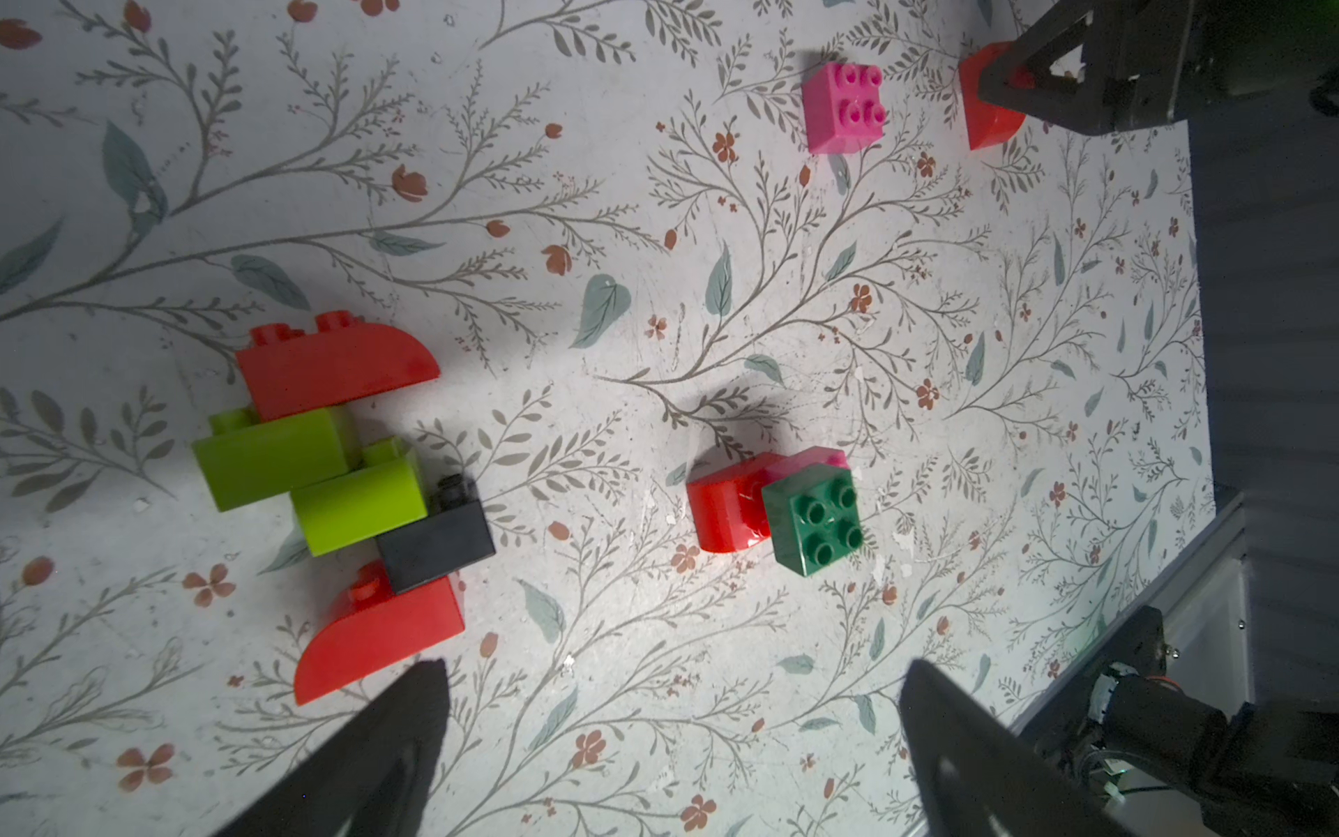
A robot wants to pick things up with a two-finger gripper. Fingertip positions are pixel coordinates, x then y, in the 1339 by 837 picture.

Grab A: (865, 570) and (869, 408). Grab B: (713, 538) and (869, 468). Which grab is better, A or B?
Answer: B

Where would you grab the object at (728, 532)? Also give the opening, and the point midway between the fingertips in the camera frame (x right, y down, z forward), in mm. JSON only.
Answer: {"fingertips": [[778, 417], [780, 592]], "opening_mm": 73, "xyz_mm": [49, 37, 205]}

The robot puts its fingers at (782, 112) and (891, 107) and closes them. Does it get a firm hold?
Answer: Yes

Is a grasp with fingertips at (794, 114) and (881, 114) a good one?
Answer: Yes

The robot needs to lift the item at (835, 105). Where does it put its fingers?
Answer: [[779, 111], [892, 116]]

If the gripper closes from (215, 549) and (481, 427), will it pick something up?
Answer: Yes

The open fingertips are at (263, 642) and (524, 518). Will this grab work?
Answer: Yes

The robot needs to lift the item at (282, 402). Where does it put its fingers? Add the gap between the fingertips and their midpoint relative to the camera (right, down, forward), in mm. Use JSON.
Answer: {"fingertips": [[220, 531], [486, 443]], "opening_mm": 81, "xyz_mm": [-103, 21, 159]}

